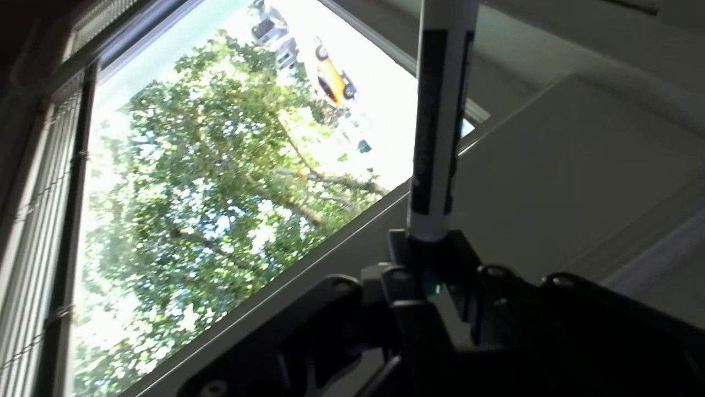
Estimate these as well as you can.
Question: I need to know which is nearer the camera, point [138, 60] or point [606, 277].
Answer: point [606, 277]

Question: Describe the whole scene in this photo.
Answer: A dark gripper holds a white and black marker-like object in a dim room, and the view is tilted. Behind it, a bright window looks out on a leafy green tree, with vehicles, including an orange one, visible beyond it. Slatted blinds appear to run along the left side.

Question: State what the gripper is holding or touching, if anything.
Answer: The gripper is holding a white and black cylindrical object that looks like a marker.

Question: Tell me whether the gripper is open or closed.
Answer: Closed around an object.

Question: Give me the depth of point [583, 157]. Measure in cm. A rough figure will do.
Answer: 29

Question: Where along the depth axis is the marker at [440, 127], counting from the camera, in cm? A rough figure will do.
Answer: 13

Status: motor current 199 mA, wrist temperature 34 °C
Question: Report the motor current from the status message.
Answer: 199 mA

